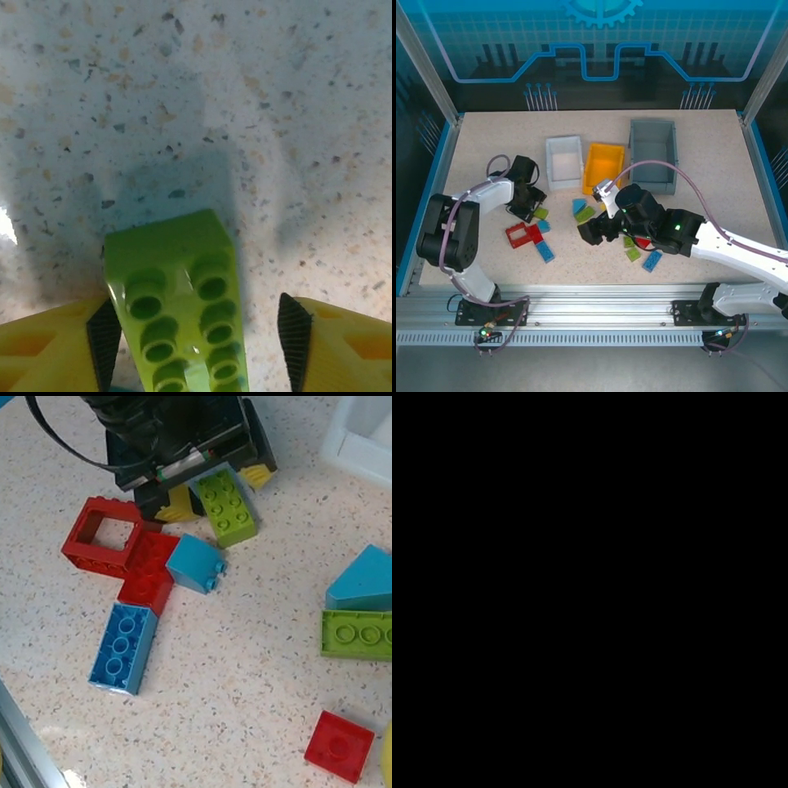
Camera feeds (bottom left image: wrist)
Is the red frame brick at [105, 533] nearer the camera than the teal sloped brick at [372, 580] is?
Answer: Nope
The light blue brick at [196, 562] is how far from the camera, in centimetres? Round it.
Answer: 35
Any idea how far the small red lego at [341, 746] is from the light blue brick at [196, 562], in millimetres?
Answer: 160
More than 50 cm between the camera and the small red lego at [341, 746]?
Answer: Nope
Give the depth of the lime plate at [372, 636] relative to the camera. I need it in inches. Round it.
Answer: 12
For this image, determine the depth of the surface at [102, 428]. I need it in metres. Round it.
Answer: 0.48
